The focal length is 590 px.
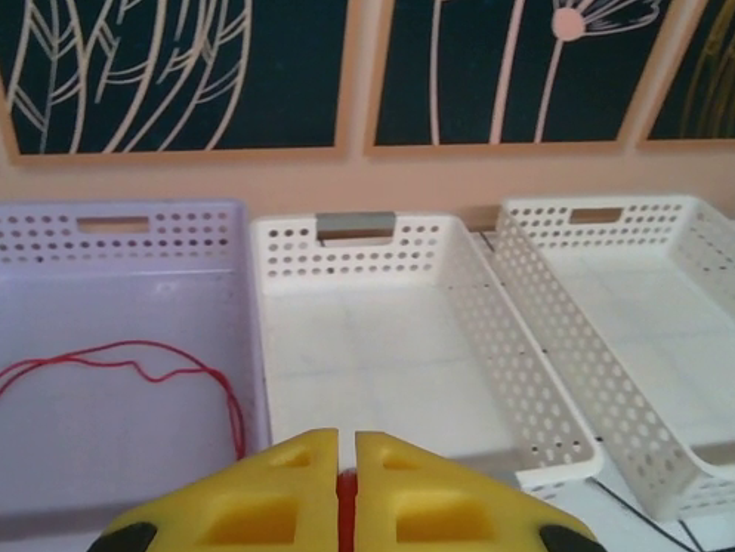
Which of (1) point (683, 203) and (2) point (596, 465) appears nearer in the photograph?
(2) point (596, 465)

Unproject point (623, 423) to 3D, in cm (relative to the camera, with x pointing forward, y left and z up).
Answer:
(46.6, -19.7, -11.4)

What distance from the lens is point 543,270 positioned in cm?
55.8

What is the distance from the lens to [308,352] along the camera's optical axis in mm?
528

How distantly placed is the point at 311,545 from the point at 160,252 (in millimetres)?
551

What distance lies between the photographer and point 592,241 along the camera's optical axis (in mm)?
688

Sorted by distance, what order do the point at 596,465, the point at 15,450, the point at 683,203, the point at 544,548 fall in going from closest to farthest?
1. the point at 544,548
2. the point at 596,465
3. the point at 15,450
4. the point at 683,203

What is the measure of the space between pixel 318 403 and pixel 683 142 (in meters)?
0.575

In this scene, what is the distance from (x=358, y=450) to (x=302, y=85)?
525mm

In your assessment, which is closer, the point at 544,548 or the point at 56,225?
the point at 544,548

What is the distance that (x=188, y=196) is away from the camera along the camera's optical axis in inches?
23.73

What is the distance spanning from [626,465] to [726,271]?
0.307m

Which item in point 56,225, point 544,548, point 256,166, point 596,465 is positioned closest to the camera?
point 544,548

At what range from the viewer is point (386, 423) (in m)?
0.481

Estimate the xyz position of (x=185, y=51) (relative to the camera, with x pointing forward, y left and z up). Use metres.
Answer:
(0.511, 0.164, 0.203)

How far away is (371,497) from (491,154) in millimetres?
642

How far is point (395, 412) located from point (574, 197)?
328mm

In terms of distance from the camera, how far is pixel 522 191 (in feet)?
2.373

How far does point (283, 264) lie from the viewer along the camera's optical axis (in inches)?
22.52

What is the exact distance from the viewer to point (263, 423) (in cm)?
36.9

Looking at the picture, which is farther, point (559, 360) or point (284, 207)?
point (284, 207)

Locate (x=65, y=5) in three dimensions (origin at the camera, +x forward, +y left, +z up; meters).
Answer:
(0.460, 0.251, 0.225)

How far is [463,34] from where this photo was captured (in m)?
0.574
